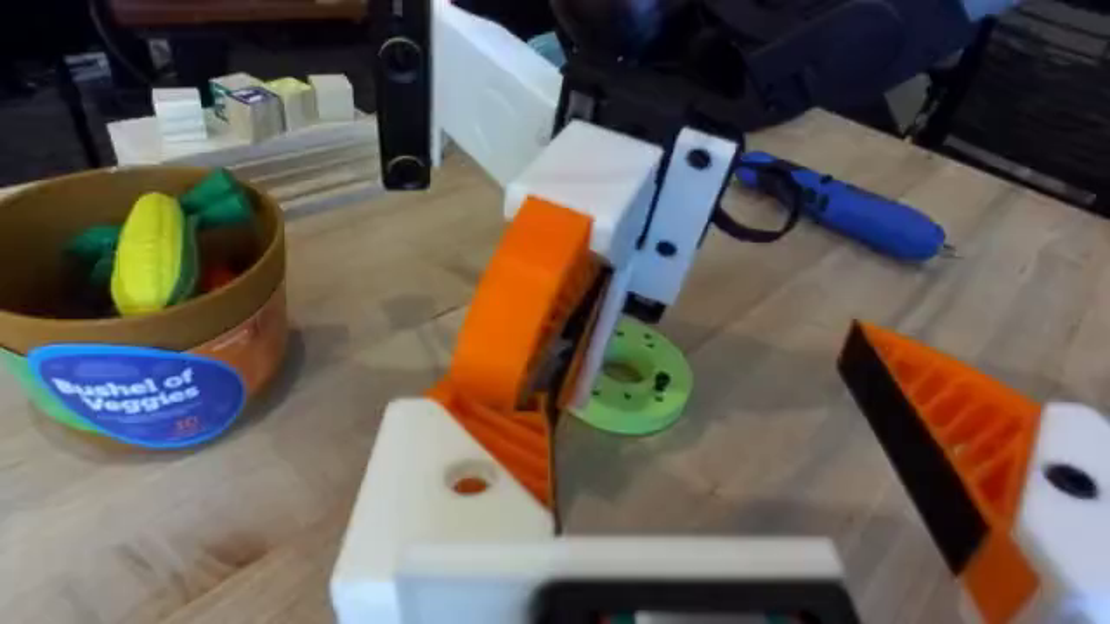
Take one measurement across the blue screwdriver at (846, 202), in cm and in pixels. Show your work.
Actual size ≈ 4.5 cm
Edge pixels: (836, 231), (853, 185)
Size in the image = sqrt((853 - 836)^2 + (231 - 185)^2) = 49 px
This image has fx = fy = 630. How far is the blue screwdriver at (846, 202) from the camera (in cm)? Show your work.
Depth = focal length * actual size / size in the image = 630 * 4.5 / 49 = 57.9 cm
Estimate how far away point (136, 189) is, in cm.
34.7
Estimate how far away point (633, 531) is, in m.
0.325
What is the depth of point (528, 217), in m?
0.164
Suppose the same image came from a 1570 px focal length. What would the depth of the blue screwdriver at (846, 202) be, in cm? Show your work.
Depth = focal length * actual size / size in the image = 1570 * 4.5 / 49 = 144.2 cm
